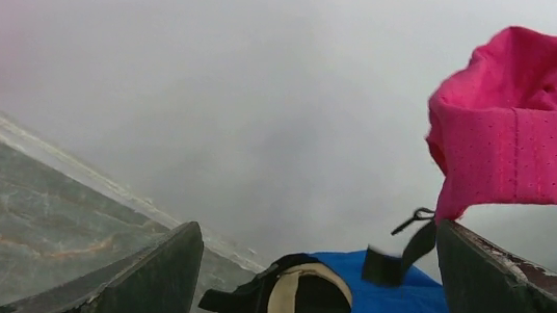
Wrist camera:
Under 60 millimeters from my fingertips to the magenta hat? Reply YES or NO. NO
